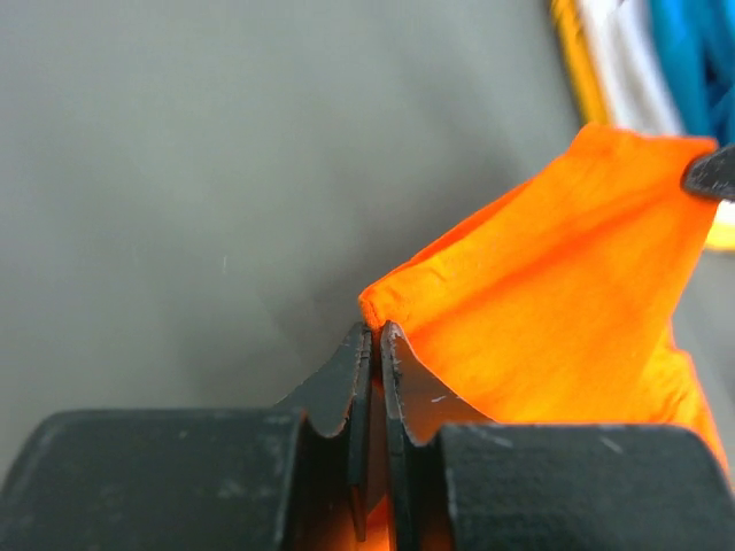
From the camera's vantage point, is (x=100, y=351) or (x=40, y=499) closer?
(x=40, y=499)

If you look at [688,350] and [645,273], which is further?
[688,350]

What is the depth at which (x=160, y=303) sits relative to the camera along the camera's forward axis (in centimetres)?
14.4

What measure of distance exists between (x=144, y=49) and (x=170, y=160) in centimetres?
4.6

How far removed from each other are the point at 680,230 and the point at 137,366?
21.4 cm

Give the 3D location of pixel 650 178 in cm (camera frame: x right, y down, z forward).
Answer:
(11.7, -4.1, 18.7)

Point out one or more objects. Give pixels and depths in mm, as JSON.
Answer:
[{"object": "fabric", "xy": [551, 288], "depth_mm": 183}]

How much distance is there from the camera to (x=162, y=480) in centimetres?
3.1

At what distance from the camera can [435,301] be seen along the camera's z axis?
158 millimetres

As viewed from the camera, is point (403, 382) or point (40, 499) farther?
point (403, 382)

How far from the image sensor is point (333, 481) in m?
0.052

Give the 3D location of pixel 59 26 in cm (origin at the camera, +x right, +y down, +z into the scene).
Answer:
(-10.9, -8.7, 15.4)

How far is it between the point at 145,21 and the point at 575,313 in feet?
0.681

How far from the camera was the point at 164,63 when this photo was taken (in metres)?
0.170

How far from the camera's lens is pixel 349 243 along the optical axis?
0.187 meters

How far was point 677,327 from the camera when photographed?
29.5cm

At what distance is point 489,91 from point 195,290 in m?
0.211

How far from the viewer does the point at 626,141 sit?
189mm
